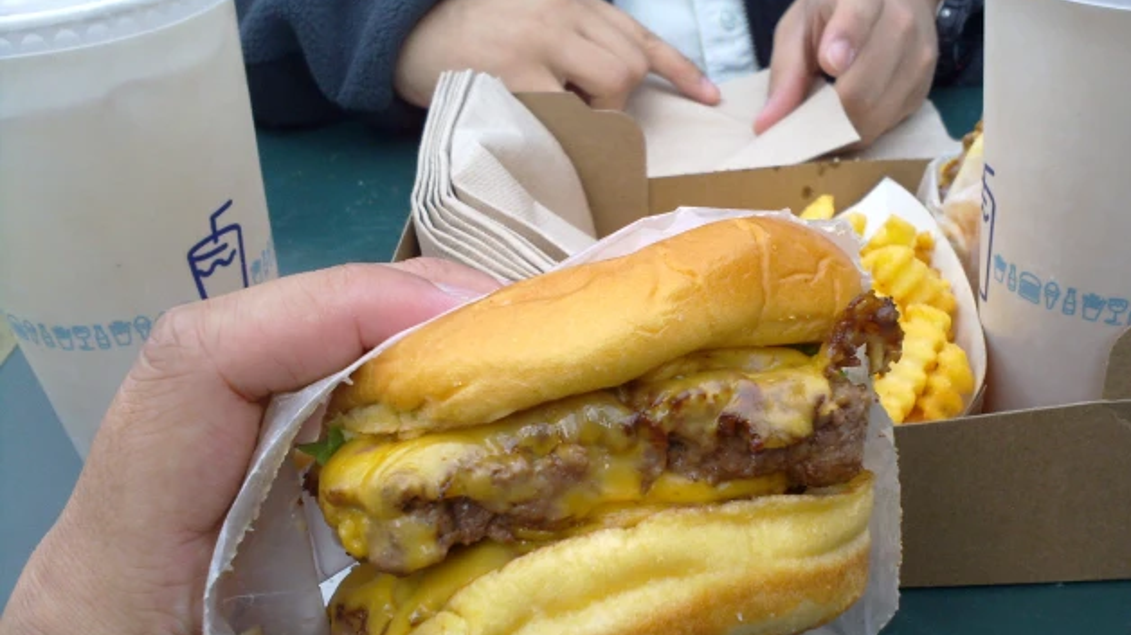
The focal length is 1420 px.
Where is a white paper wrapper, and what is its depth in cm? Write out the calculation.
Pixel: (307, 560)
Edge pixels: (204, 598), (895, 571)
Size in the image = √((895 − 204)² + (598 − 571)²) = 692 px
Actual size ≈ 13.4 cm
Depth = focal length × actual size ÷ size in the image = 1420 × 13.4 ÷ 692 = 27.5 cm
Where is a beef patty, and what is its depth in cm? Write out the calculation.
Pixel: (622, 452)
Edge pixels: (330, 522), (897, 349)
Size in the image = √((897 − 330)² + (522 − 349)²) = 593 px
Actual size ≈ 10.3 cm
Depth = focal length × actual size ÷ size in the image = 1420 × 10.3 ÷ 593 = 24.7 cm
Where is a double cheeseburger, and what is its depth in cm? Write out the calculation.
Pixel: (606, 472)
Edge pixels: (330, 612), (892, 326)
Size in the image = √((892 − 330)² + (612 − 326)²) = 631 px
Actual size ≈ 10.9 cm
Depth = focal length × actual size ÷ size in the image = 1420 × 10.9 ÷ 631 = 24.5 cm
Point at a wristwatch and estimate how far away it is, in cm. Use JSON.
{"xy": [953, 9], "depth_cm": 57.9}
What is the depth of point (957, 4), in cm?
58.1
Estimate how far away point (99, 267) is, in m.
0.33
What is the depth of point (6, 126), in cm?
30.9
